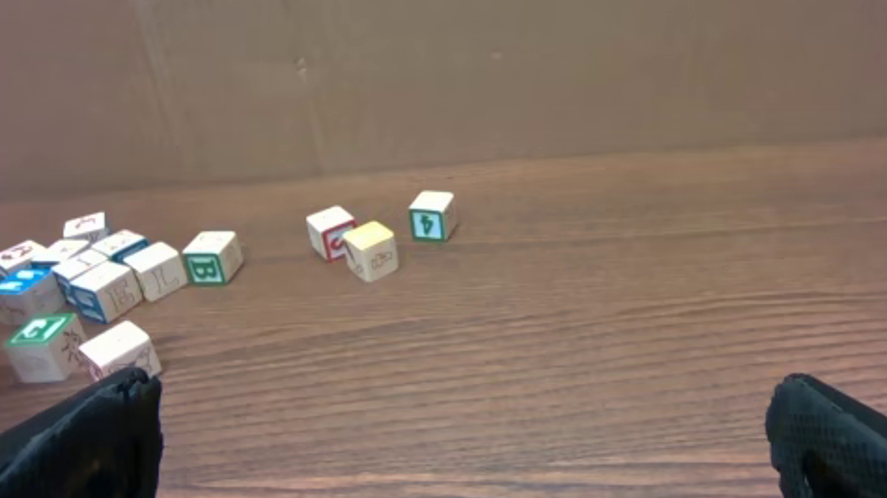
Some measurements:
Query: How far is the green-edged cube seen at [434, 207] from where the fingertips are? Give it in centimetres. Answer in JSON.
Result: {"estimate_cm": 39.7}
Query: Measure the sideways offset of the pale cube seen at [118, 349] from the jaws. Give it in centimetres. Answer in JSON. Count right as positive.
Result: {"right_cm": -21.8}
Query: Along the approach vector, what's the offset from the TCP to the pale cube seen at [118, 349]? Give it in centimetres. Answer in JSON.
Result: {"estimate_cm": 21.2}
